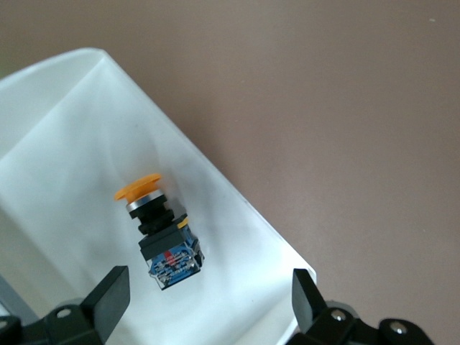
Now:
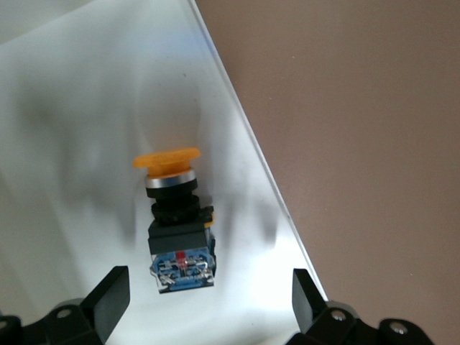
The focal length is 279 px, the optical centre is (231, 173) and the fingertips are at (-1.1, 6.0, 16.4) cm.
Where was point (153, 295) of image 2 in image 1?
[157, 293]
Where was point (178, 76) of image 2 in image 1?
[132, 128]
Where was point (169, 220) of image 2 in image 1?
[150, 230]
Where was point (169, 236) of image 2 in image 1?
[154, 242]
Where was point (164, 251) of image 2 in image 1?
[155, 255]
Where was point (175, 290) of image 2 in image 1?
[173, 284]
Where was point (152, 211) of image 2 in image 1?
[138, 229]
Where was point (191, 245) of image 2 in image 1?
[172, 244]
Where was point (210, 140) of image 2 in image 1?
[169, 164]
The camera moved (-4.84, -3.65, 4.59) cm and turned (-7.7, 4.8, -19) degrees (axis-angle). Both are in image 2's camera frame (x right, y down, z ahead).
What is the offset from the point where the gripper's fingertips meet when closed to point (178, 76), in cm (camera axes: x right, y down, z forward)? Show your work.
In image 1: (132, 128)
Lens distortion: small
With the camera's turn undone = (132, 128) rotated by (7.7, -4.8, 19) degrees = (129, 50)
Parallax in x = 129 - 178 = -49 px
Pixels from centre = 129 - 231 = -102 px
Depth = (focal length * move right - pixels from centre * move ahead) / parallax = (279 * (-4.84) - (-102) * 4.59) / (-49) = (-1350.36 - (-468.18)) / (-49) = -882.18 / (-49) = 18.0 cm
Right of the camera = (x - centre x) * depth / focal length = (178 - 231) * 18.0 / 279 = -3.4 cm
Down from the camera = (y - centre y) * depth / focal length = (76 - 173) * 18.0 / 279 = -6.3 cm
Offset = (right, down, depth) - fingertips = (-3.4, -6.3, 18.0) - (-1.1, 6.0, 16.4) = (-2.3, -12.3, 1.6) cm
Would the fingertips close on that exact spot? no
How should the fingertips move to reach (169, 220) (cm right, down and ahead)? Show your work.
In image 1: (150, 230)
Lens distortion: small
With the camera's turn undone = (150, 230) rotated by (7.7, -4.8, 19) degrees = (117, 160)
Parallax in y = 160 - 220 = -60 px
Pixels from centre = 160 - 173 = -13 px
Depth = (focal length * move down - pixels from centre * move ahead) / parallax = (279 * (-3.65) - (-13) * 4.59) / (-60) = (-1018.35 - (-59.67)) / (-60) = -958.68 / (-60) = 16.0 cm
Right of the camera = (x - centre x) * depth / focal length = (169 - 231) * 16.0 / 279 = -3.6 cm
Down from the camera = (y - centre y) * depth / focal length = (220 - 173) * 16.0 / 279 = 2.7 cm
Offset = (right, down, depth) - fingertips = (-3.6, 2.7, 16.0) - (-1.1, 6.0, 16.4) = (-2.5, -3.3, -0.4) cm
Would the fingertips close on that exact spot? no
